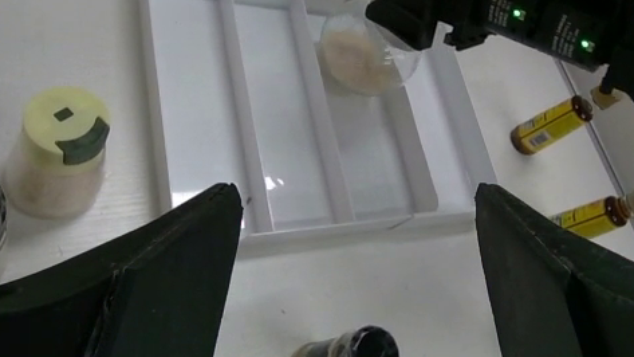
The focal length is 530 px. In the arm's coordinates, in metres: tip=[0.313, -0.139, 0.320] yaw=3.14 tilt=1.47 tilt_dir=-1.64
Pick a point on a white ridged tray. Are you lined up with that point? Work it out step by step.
White ridged tray: pixel (322, 159)
Spot straight below the gripper: (145, 355)
Offset right in the image ~ 0.127 m
Offset up in the image ~ 0.194 m
Image right, in the arm's axes = (cos(yaw), sin(yaw)) = (cos(3.14), sin(3.14)) = (-1.000, 0.002)
Image up, in the arm's axes = (-sin(yaw), cos(yaw)) = (-0.002, -1.000)
Move = offset right * image right + offset up * image up = 0.127 * (-1.000, 0.002) + 0.194 * (-0.002, -1.000) = (-0.127, -0.194) m
Target = tip + move = (0.313, -0.139) + (-0.127, -0.194) = (0.186, -0.333) m
Length of the move = sqrt((-0.127)**2 + (-0.194)**2) = 0.232 m
Lined up (within 0.02 m)? 0.232 >= 0.02, so no
